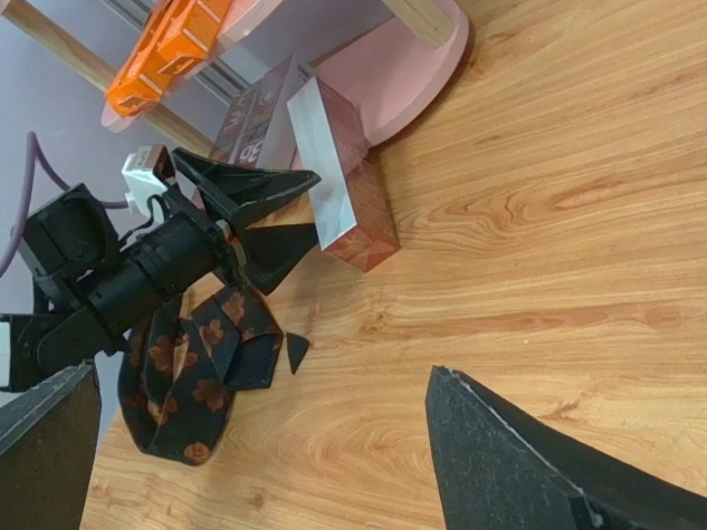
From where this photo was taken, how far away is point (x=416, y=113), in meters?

Somewhere near 0.689 m.

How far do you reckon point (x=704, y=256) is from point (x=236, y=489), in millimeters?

It comes to 389 mm.

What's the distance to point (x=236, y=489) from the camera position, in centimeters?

59.3 cm.

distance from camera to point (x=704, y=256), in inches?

I'd estimate 16.5 in.

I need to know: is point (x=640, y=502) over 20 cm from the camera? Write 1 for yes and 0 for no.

0

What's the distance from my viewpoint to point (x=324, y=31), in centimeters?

Its depth is about 92.3 cm.

